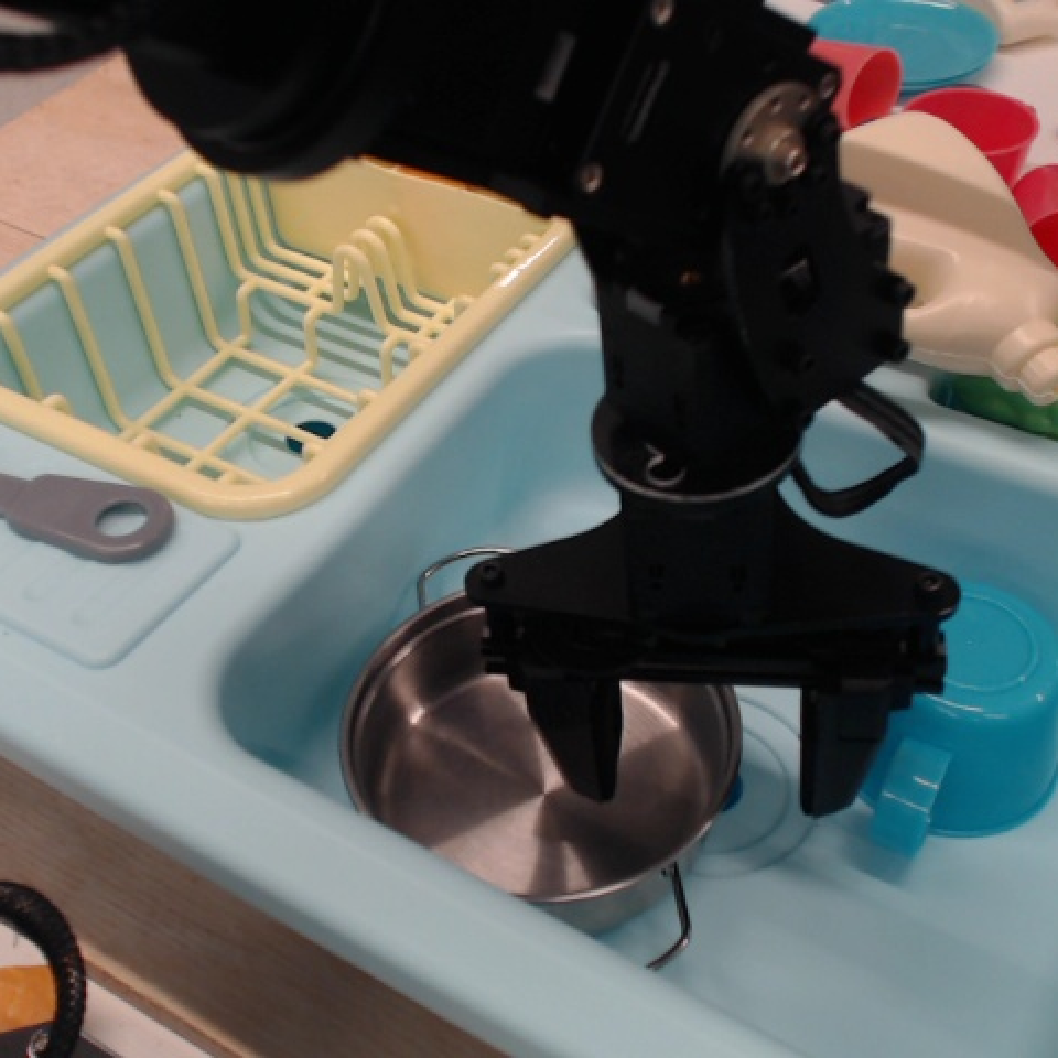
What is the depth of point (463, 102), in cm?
16.2
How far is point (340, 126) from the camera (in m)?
0.14
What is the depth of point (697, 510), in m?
0.24
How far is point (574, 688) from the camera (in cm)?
29.1
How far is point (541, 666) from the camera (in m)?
0.29
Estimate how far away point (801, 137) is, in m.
0.20
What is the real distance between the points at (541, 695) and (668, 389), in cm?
9.0
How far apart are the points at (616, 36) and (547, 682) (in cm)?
15.4
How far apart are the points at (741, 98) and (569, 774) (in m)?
0.18
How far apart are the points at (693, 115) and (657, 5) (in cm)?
1.8
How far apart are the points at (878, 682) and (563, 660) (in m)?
0.07
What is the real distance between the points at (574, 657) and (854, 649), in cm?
6.0
